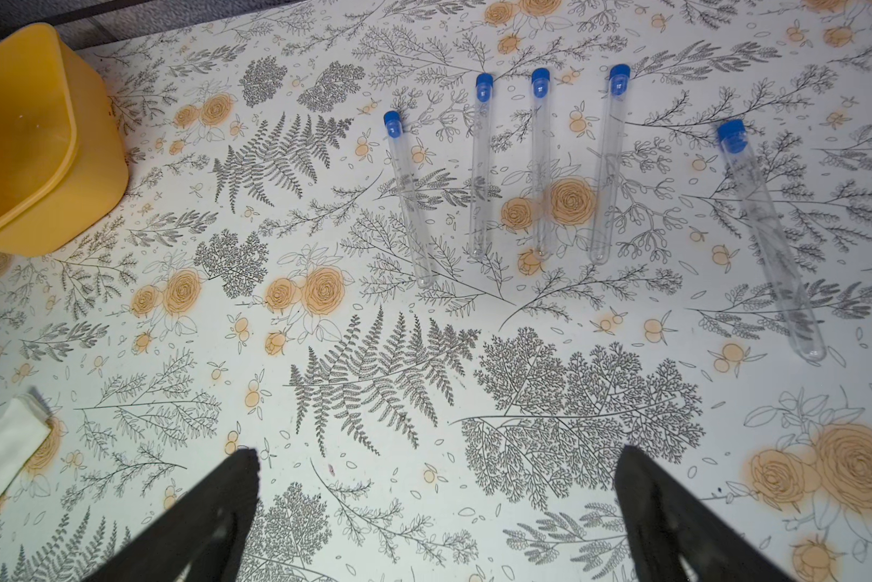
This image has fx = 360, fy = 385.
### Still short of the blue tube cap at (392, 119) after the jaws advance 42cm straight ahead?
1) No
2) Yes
1) No

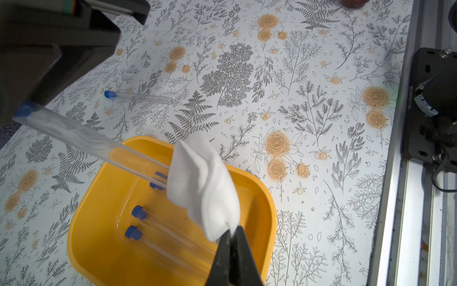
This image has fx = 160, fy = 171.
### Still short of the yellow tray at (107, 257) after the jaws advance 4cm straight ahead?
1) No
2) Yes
2) Yes

